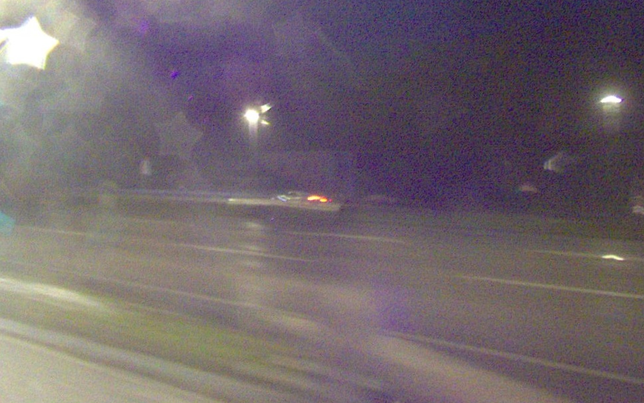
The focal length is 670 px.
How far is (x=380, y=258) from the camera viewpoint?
11476mm

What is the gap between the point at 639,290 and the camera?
8304 mm

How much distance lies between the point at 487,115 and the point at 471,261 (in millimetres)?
12598

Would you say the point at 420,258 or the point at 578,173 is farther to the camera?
the point at 578,173

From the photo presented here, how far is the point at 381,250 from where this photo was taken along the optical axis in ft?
40.7

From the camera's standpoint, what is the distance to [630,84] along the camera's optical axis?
20.4m

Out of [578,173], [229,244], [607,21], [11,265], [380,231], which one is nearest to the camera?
[11,265]

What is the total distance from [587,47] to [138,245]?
13998mm

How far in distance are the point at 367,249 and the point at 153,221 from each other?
8.96 m

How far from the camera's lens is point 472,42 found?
2414 centimetres

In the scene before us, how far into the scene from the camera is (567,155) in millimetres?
19906

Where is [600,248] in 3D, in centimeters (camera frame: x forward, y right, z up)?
(1305, 503, -82)

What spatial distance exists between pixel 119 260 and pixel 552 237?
917 centimetres

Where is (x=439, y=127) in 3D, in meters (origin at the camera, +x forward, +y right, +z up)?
(24.04, 4.06, 2.55)

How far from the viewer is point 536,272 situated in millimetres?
9778

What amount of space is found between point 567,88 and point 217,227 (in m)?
11.6

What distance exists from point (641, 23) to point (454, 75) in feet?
17.2

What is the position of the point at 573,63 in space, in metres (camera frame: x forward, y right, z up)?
(22.88, 8.13, 4.42)

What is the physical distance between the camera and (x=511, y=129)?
22.6 meters

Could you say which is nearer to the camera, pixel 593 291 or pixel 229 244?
pixel 593 291

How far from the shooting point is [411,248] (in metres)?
12.8

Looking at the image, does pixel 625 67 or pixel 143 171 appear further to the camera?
pixel 143 171

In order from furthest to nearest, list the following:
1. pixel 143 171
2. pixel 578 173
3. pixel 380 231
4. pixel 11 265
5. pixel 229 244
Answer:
pixel 143 171 > pixel 578 173 > pixel 380 231 > pixel 229 244 > pixel 11 265
